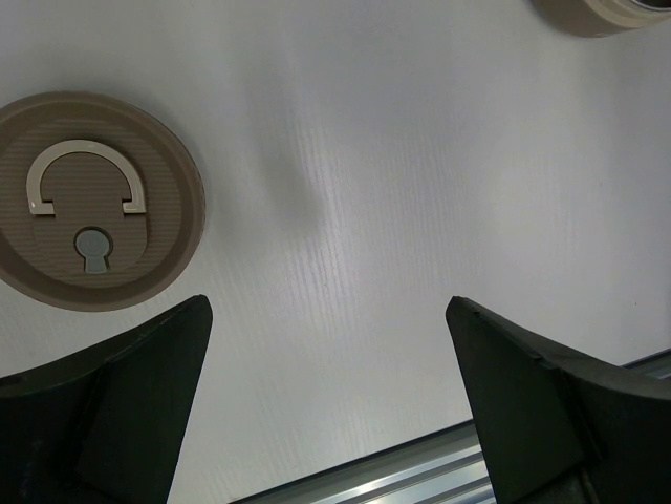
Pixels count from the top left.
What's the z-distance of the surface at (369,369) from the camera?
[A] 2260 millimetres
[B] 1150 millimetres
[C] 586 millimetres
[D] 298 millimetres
D
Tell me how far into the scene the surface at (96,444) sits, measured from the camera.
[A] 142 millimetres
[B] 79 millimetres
B
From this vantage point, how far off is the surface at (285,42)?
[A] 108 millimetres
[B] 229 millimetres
B
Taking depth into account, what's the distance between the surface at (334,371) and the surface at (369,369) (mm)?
26 millimetres.
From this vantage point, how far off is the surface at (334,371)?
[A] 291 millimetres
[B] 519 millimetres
A
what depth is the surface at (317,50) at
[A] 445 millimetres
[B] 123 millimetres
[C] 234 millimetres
C
